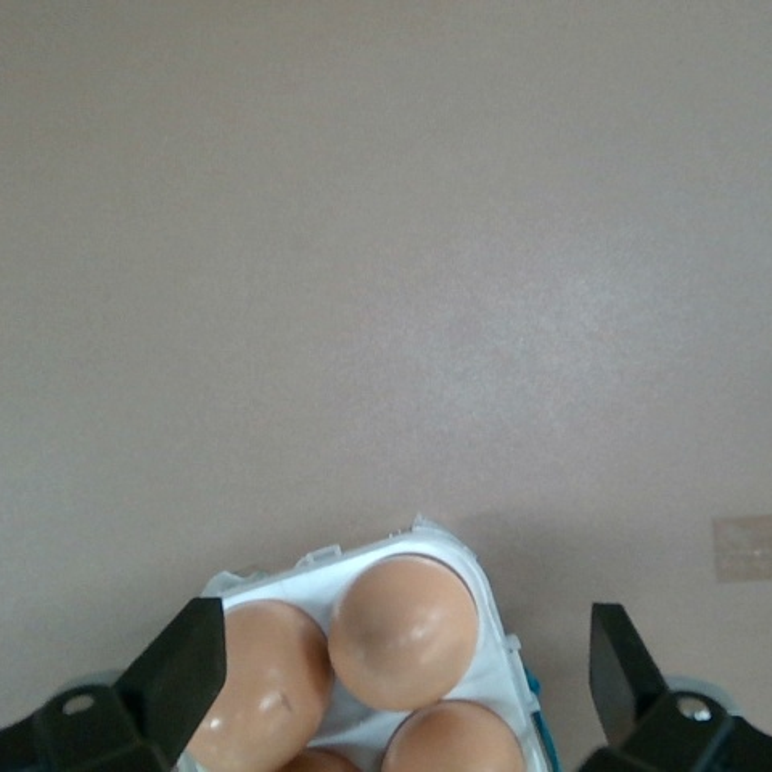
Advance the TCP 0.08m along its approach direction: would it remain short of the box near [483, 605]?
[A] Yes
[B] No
[B]
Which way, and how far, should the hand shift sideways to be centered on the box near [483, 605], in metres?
right 0.020m
